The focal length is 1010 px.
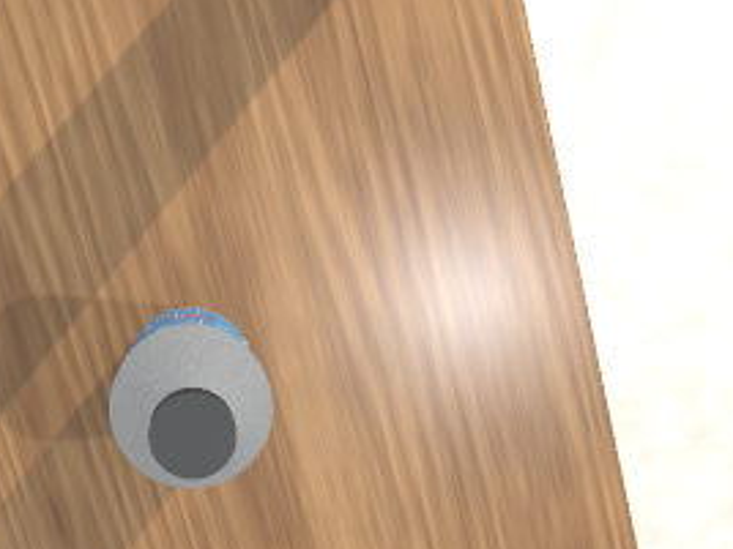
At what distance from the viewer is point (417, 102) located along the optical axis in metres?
0.542

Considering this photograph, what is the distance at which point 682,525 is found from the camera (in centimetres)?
130.9

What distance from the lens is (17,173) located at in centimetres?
50.7

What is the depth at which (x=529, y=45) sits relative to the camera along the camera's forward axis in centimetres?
55.2

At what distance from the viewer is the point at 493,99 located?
1.802ft

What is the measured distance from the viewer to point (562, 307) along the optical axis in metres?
0.559

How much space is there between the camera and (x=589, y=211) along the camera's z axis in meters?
1.274

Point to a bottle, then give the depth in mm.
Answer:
(190, 416), 334 mm
